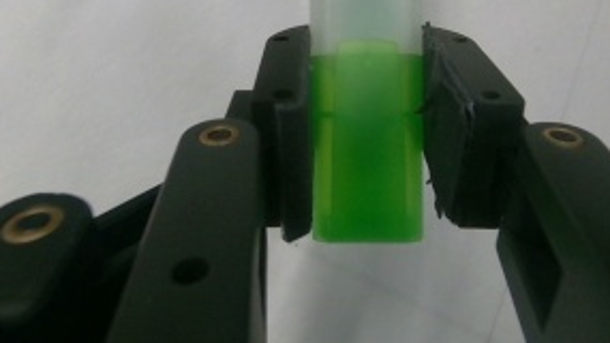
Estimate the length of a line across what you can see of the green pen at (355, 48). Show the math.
Actual size: about 2.1 cm
Edges: (313, 48), (418, 48)
Size in pixels = 418 - 313 = 105 px
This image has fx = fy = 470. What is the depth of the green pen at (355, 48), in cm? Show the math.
Depth = focal length * actual size / size in pixels = 470 * 2.1 / 105 = 9.4 cm
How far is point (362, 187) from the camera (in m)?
0.090
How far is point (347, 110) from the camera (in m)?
0.089
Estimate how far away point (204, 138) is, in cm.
7.7
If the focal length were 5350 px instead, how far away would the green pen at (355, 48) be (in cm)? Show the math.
Depth = focal length * actual size / size in pixels = 5350 * 2.1 / 105 = 107.0 cm
